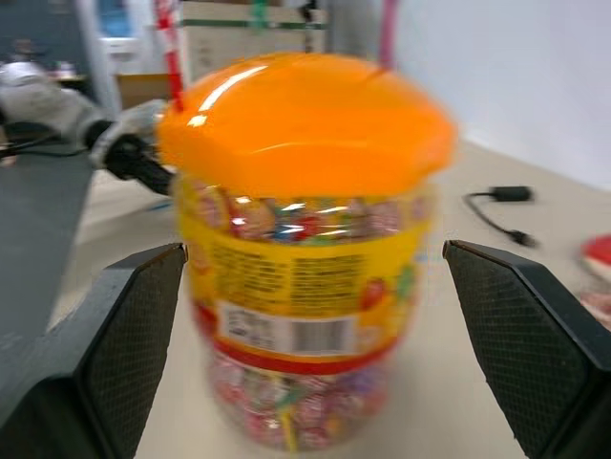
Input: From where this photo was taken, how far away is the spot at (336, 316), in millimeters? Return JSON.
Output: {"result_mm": 165}
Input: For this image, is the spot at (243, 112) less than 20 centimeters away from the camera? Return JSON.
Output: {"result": true}
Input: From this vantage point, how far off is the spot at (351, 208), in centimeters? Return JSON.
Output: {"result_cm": 14.7}
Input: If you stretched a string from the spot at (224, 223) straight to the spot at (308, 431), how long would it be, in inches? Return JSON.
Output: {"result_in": 5.8}
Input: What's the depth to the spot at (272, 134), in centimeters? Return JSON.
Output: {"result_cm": 13.1}
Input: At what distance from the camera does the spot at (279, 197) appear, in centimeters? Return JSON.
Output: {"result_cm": 14.0}
